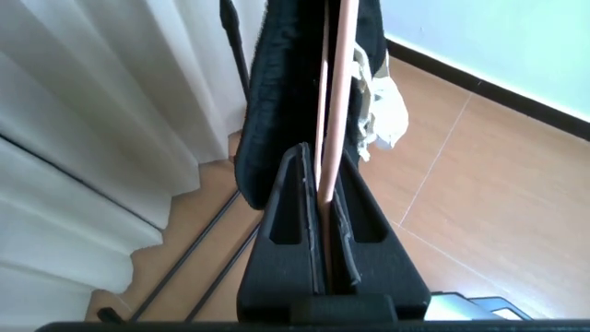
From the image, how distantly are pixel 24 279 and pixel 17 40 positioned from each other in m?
0.638

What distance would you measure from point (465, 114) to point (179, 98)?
1.286m

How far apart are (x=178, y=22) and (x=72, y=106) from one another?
35.4 centimetres

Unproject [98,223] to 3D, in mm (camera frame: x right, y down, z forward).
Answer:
(-604, 180, 934)

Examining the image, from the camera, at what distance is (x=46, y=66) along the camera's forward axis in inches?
24.56

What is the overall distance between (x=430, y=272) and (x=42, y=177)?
1.219 m

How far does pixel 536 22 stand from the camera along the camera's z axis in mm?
1150

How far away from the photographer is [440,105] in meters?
1.472

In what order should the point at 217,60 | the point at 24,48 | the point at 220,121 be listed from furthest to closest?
the point at 220,121
the point at 217,60
the point at 24,48

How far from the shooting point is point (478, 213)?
1205mm

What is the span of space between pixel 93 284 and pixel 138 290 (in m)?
0.175

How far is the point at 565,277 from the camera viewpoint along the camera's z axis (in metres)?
1.071

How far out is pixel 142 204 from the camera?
1.051 m

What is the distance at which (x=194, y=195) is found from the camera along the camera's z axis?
4.273ft

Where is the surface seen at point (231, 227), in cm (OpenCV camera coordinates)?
(-24.4, 25.0, 122.6)

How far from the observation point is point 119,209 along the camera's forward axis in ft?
3.095

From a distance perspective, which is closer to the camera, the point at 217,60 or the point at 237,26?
the point at 237,26

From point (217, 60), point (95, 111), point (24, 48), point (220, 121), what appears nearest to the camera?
point (24, 48)

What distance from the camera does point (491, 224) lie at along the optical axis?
1.180 meters

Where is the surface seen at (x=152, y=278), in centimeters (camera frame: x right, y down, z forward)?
(-53.2, 43.3, 114.5)

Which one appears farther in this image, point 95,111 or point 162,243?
point 162,243

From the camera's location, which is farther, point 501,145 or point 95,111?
point 501,145

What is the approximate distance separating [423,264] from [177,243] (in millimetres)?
956
